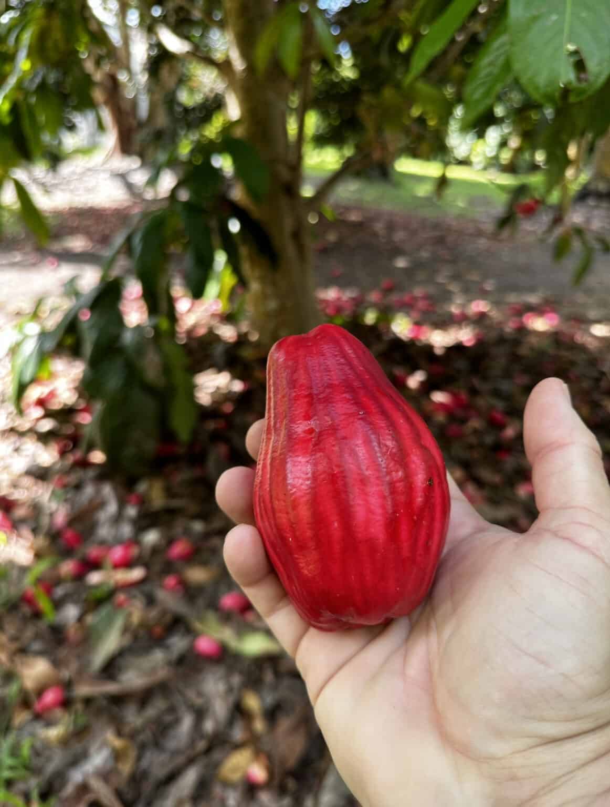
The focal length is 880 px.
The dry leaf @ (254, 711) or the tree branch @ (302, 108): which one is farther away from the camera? tree branch
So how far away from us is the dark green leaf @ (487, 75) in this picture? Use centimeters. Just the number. 80.5
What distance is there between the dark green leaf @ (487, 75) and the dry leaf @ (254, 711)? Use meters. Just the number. 0.896
